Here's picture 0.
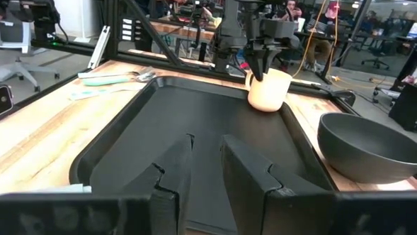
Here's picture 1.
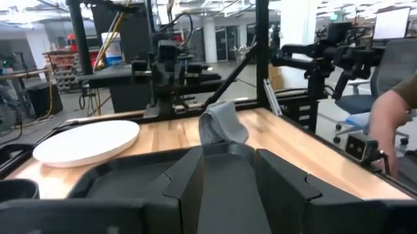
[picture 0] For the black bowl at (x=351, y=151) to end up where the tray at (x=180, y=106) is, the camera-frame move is 26.1 cm to the left, 6.8 cm up and 19.1 cm forward.
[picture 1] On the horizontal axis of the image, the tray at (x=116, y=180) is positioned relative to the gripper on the left.
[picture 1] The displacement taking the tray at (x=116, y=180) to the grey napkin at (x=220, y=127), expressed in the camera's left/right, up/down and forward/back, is 21.6 cm to the right, 10.2 cm up and 11.9 cm forward.
